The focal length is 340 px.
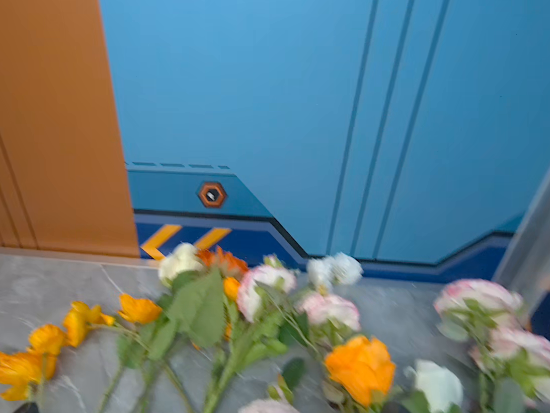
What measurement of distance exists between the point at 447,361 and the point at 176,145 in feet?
1.44

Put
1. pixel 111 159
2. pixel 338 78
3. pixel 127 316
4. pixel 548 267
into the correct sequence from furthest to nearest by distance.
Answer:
pixel 548 267 → pixel 111 159 → pixel 338 78 → pixel 127 316

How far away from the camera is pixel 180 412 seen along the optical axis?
347 mm

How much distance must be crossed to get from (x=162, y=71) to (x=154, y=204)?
0.19 m

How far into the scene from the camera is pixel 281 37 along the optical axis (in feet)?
1.40

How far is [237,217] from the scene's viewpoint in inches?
21.40

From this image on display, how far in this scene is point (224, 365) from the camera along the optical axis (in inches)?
15.59

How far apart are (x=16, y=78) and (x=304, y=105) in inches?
15.83

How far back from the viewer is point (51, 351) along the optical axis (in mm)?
343

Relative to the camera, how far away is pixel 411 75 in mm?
454

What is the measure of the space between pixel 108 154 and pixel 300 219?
311 mm

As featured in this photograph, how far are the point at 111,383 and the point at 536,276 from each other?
58.6 centimetres

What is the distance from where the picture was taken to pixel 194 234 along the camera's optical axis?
55.7 centimetres

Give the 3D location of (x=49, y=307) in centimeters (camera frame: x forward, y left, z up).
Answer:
(43.6, 32.9, -13.9)

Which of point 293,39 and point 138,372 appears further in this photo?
point 293,39

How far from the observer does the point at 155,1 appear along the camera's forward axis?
39.9cm

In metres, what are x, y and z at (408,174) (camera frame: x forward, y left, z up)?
(0.515, -0.177, 0.040)

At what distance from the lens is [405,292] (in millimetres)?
550

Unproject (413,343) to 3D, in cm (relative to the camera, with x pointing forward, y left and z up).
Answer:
(47.1, -17.2, -16.7)

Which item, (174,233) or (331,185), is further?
(174,233)

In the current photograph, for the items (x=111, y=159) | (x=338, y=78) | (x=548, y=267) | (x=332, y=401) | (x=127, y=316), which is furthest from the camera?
(x=548, y=267)

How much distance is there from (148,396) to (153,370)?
0.103 feet

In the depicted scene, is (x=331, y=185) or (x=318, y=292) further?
(x=331, y=185)
